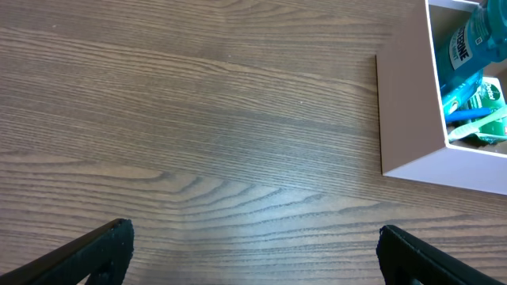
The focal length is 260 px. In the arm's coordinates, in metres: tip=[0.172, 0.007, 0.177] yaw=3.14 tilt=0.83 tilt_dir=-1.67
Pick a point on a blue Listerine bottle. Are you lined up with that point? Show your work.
Blue Listerine bottle: pixel (474, 47)
Where the gripper would land if lowered straight down: (234, 239)
Offset right in the picture ≈ 0.235 m
Offset up in the picture ≈ 0.183 m
Picture right, in the arm's axes = (cos(yaw), sin(yaw)) = (cos(3.14), sin(3.14)) = (-1.000, 0.002)
Picture up, in the arm's axes = (-sin(yaw), cos(yaw)) = (-0.002, -1.000)
Move = offset right × picture right + offset up × picture up = 0.235 × (-1.000, 0.002) + 0.183 × (-0.002, -1.000) = (-0.235, -0.183) m
Target = tip + move = (0.172, 0.007) + (-0.235, -0.183) = (-0.063, -0.176) m
Distance to move = √((-0.235)² + (-0.183)²) = 0.298 m
Lined up (within 0.02 m)? 0.298 ≥ 0.02, so no
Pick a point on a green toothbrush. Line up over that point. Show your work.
Green toothbrush: pixel (469, 129)
Where the gripper would land if lowered straight down: (234, 239)
Offset right in the picture ≈ 0.283 m
Offset up in the picture ≈ 0.127 m
Picture right, in the arm's axes = (cos(yaw), sin(yaw)) = (cos(3.14), sin(3.14)) = (-1.000, 0.002)
Picture up, in the arm's axes = (-sin(yaw), cos(yaw)) = (-0.002, -1.000)
Move = offset right × picture right + offset up × picture up = 0.283 × (-1.000, 0.002) + 0.127 × (-0.002, -1.000) = (-0.283, -0.126) m
Target = tip + move = (0.172, 0.007) + (-0.283, -0.126) = (-0.111, -0.119) m
Distance to move = √((-0.283)² + (-0.126)²) = 0.310 m
Lined up before moving (within 0.02 m)? 0.310 ≥ 0.02, so no
